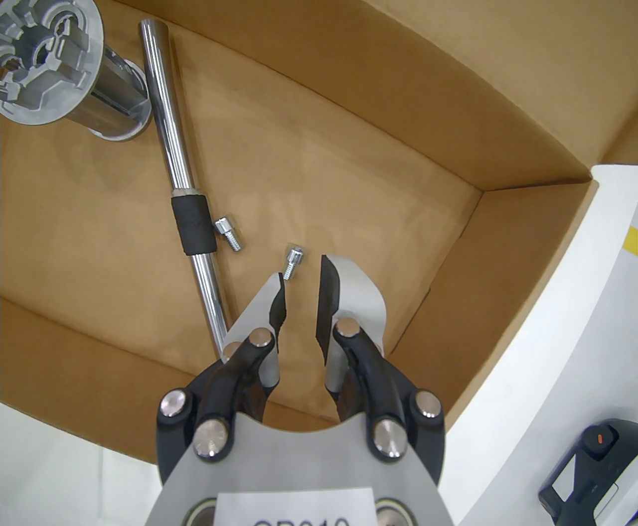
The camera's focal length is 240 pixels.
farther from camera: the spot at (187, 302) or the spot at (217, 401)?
The spot at (187, 302) is the farther one.
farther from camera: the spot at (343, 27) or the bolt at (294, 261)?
The bolt at (294, 261) is the farther one.
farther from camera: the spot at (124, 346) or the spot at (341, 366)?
The spot at (124, 346) is the farther one.
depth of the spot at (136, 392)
The depth is 14.1cm.
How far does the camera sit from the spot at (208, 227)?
13.7cm, roughly.
